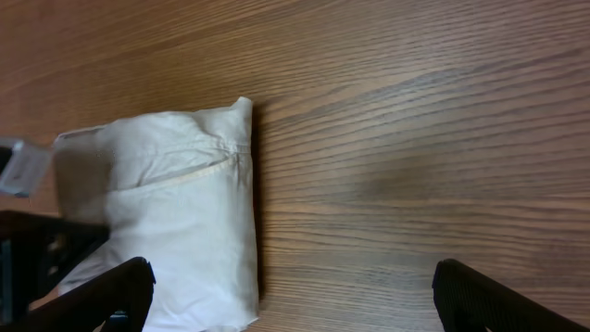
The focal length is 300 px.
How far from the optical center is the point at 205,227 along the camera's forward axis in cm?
29.5

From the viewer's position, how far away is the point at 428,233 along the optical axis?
292 millimetres

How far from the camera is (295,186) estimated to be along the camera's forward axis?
0.333 metres

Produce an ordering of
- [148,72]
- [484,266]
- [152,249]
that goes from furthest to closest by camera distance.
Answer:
[148,72] → [152,249] → [484,266]

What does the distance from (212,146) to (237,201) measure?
6.0 centimetres

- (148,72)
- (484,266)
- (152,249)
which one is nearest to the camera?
(484,266)

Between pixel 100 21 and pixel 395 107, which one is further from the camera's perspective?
pixel 100 21

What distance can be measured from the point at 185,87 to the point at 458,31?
0.301 metres

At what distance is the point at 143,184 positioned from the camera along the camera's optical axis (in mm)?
310

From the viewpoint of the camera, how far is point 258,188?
34.8cm

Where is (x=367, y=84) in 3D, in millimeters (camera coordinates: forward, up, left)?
(298, 80, -72)

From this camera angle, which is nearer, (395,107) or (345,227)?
(395,107)

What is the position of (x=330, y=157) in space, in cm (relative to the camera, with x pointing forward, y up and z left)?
(31.7, 0.9, -3.7)

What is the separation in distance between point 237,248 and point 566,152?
300mm

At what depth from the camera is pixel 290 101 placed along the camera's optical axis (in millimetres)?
326

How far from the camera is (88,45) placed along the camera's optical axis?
0.417m

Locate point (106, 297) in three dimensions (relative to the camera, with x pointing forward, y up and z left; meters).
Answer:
(0.072, -0.032, 0.046)

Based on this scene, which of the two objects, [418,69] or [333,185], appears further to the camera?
[333,185]

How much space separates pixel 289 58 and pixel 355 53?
2.76 inches

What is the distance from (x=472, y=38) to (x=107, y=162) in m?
0.382

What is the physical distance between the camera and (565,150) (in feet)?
0.822

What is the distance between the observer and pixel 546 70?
25.0 cm

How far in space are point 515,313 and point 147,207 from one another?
31.6 centimetres
